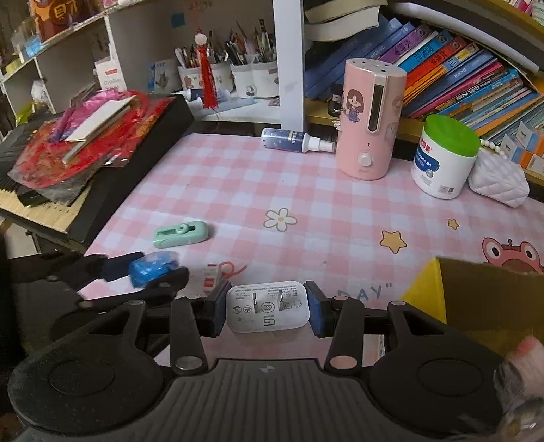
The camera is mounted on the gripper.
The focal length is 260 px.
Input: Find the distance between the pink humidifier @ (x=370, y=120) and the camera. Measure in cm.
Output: 29.8
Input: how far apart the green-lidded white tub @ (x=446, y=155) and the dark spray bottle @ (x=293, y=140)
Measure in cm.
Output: 23.5
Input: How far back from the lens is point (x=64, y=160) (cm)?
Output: 35.6
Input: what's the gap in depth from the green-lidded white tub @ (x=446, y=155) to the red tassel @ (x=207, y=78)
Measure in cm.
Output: 10.3
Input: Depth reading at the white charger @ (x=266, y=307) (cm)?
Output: 11.6
